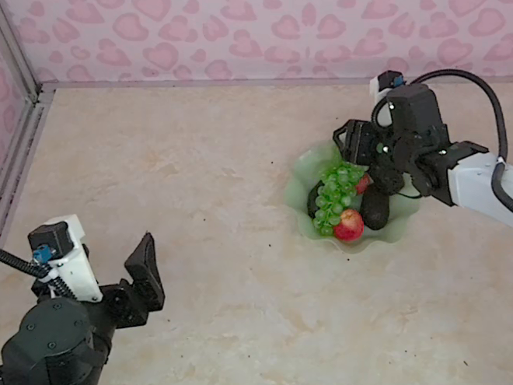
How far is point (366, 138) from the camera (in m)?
0.870
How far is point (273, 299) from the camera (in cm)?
93.0
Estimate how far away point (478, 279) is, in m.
0.954
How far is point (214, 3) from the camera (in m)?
1.120
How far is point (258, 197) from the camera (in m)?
1.053
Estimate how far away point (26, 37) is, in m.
1.180
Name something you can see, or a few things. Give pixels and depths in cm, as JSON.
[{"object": "red apple", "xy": [350, 226], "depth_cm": 96.1}, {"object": "dark avocado", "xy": [375, 208], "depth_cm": 96.8}]
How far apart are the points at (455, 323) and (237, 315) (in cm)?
34.0
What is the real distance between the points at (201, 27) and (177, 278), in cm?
49.4
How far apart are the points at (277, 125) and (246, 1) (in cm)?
25.1
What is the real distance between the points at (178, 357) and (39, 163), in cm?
48.4
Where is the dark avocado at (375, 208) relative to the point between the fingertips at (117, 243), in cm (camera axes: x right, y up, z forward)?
35.3, 0.6, 27.2
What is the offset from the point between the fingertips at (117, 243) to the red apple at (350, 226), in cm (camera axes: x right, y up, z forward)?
31.2, -2.3, 26.5
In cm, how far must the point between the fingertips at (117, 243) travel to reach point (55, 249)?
14.2
